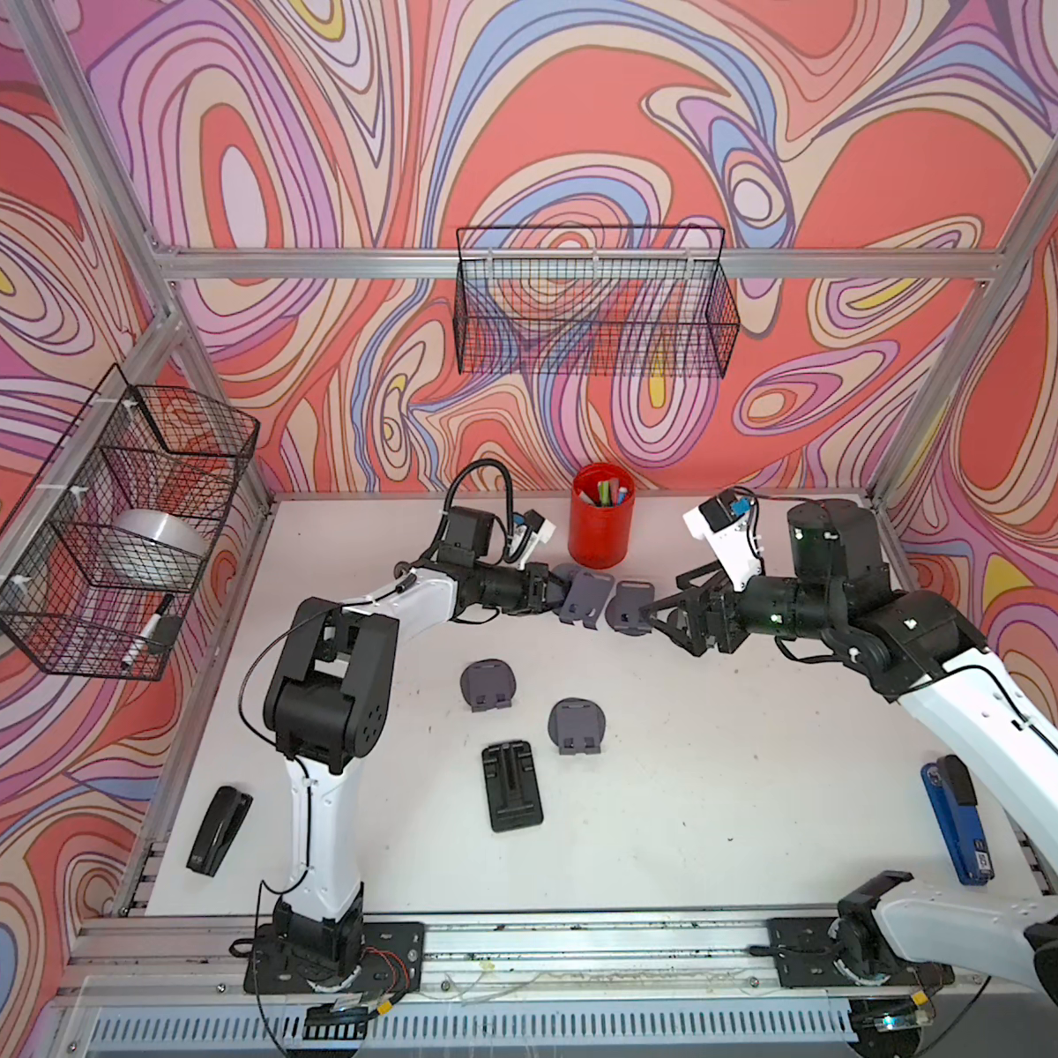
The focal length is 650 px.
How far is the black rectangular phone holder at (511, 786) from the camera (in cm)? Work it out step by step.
Endpoints: (506, 741), (516, 831)
Physical size ≈ 11.5 cm
Apparent size = √((516 − 506)² + (831 − 741)²) = 91 px
Distance from the camera = focal length × physical size / apparent size = 650 × 11.5 / 91 = 82.1 cm
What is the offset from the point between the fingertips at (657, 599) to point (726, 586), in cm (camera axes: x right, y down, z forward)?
5.0, -1.8, -9.0
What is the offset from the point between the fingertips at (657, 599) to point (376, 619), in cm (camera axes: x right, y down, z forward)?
-27.4, 0.9, -12.7
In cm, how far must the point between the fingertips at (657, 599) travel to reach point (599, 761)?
31.3
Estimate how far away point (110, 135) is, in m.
0.789
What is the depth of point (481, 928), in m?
0.778
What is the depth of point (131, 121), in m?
0.785
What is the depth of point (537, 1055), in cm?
69.3
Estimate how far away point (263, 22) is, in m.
0.725
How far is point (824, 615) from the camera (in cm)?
56.8
